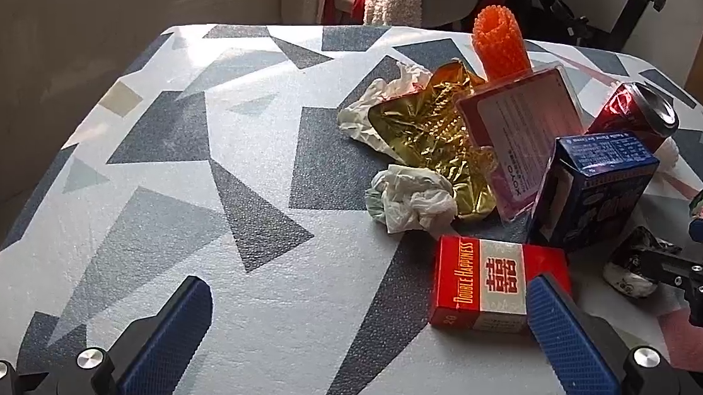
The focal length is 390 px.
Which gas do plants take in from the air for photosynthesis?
Carbon dioxide
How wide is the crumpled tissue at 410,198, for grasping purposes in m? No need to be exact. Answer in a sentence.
The width of the crumpled tissue at 410,198 is 0.04 m.
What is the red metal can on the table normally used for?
It is normally used to hold a drink.
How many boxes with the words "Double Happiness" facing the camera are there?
Just one
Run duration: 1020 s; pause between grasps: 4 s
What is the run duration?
1020 s
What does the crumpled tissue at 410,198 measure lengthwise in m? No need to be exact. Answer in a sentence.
End to end, the crumpled tissue at 410,198 spans about 0.06 m.
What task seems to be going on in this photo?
Picking up or sorting litter on a table
